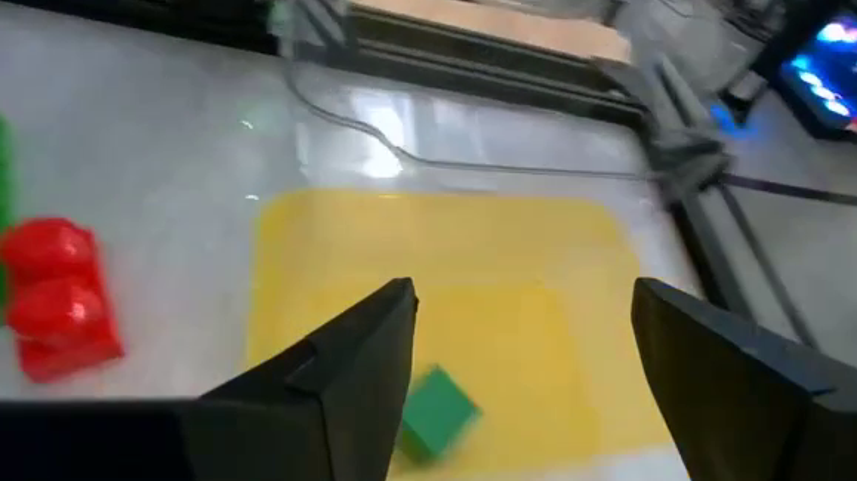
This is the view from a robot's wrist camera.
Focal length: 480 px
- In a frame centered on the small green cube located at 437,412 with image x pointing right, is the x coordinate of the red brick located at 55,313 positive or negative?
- Negative
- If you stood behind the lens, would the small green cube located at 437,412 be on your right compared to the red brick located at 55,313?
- Yes
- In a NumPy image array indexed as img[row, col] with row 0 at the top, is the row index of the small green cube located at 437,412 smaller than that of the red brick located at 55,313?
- No
